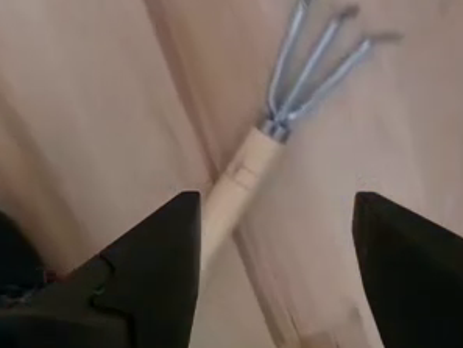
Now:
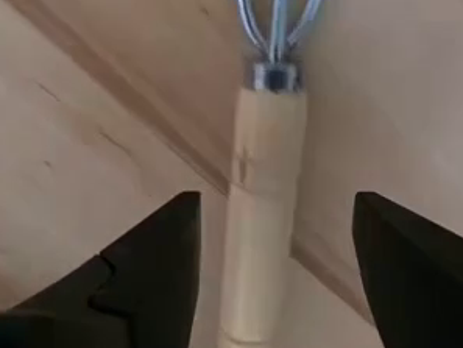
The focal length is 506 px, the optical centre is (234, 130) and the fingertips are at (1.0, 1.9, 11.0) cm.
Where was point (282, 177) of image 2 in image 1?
[256, 181]
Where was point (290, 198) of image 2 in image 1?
[253, 194]
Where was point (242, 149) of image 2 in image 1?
[240, 159]
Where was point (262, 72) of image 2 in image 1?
[269, 125]
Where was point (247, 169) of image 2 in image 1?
[239, 170]
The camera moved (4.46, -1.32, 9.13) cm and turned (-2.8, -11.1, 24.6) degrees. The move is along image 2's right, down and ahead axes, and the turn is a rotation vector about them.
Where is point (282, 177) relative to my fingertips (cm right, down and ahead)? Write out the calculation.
In image 1: (256, 181)
Lens distortion: small
Without the rotation = (256, 181) rotated by (2.8, 11.1, -24.6) degrees = (368, 123)
Parallax in x = 368 - 282 = 86 px
Pixels from centre = 368 - 234 = 134 px
Depth = (focal length * move right - pixels from centre * move ahead) / parallax = (506 * 4.46 - 134 * 9.13) / 86 = (2256.76 - 1223.42) / 86 = 1033.34 / 86 = 12.0 cm
Right of the camera = (x - centre x) * depth / focal length = (282 - 234) * 12.0 / 506 = 1.1 cm
Down from the camera = (y - centre y) * depth / focal length = (177 - 130) * 12.0 / 506 = 1.1 cm
Offset = (right, down, depth) - fingertips = (1.1, 1.1, 12.0) - (1.0, 1.9, 11.0) = (0.1, -0.8, 1.0) cm
Between the fingers? maybe
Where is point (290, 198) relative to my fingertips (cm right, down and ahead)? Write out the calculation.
In image 1: (253, 194)
Lens distortion: small
Without the rotation = (253, 194) rotated by (2.8, 11.1, -24.6) degrees = (370, 136)
Parallax in x = 370 - 290 = 80 px
Pixels from centre = 370 - 234 = 136 px
Depth = (focal length * move right - pixels from centre * move ahead) / parallax = (506 * 4.46 - 136 * 9.13) / 80 = (2256.76 - 1241.68) / 80 = 1015.08 / 80 = 12.7 cm
Right of the camera = (x - centre x) * depth / focal length = (290 - 234) * 12.7 / 506 = 1.4 cm
Down from the camera = (y - centre y) * depth / focal length = (198 - 130) * 12.7 / 506 = 1.7 cm
Offset = (right, down, depth) - fingertips = (1.4, 1.7, 12.7) - (1.0, 1.9, 11.0) = (0.4, -0.2, 1.7) cm
Between the fingers? no
